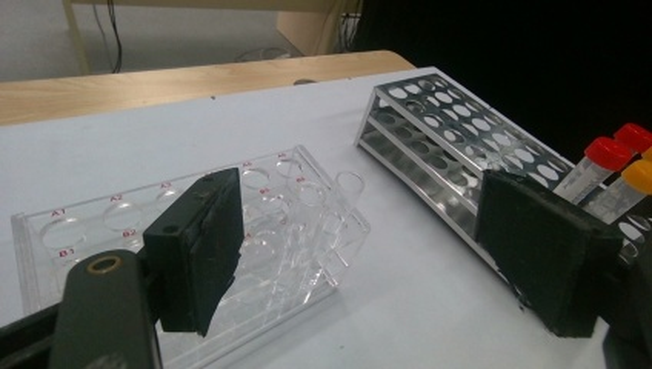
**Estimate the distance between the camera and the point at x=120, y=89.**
around 14.6 in

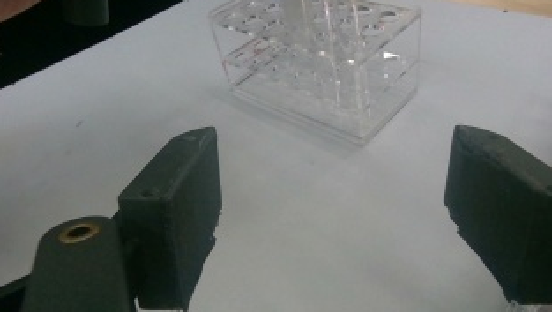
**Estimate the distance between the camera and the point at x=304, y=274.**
around 8.5 in

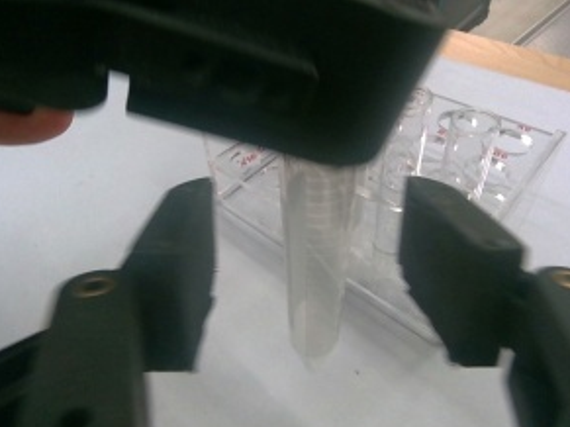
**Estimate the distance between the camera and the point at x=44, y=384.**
around 2.0 in

